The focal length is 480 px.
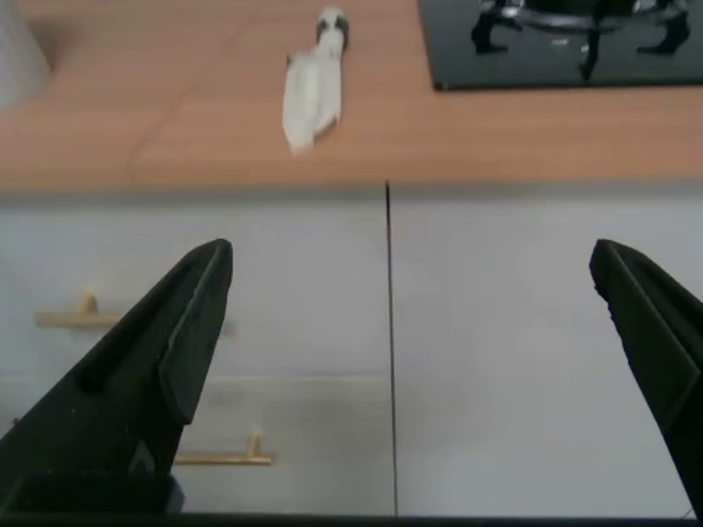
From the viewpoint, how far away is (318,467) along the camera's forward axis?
2.197 ft

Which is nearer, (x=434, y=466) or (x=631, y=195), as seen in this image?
(x=631, y=195)

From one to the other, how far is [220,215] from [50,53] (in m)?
0.289

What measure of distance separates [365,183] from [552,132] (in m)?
0.130

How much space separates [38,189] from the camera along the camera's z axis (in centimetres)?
31.6

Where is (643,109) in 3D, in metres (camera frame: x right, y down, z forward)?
(0.207, -0.109, 0.325)

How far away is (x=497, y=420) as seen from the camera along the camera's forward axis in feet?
1.803

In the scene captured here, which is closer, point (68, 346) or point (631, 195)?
point (631, 195)

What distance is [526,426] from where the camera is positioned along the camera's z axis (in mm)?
556

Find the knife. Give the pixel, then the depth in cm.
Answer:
(312, 85), 35.2 cm

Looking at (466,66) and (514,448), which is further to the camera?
(514,448)

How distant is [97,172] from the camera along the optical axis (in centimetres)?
30.7

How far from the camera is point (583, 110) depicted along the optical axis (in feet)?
1.077

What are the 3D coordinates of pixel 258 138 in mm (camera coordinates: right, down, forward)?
(-61, -83, 322)

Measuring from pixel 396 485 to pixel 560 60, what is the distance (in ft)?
1.993

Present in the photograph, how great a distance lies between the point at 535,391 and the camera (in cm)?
49.8

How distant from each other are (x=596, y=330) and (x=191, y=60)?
17.33 inches

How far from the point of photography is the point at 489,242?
351mm
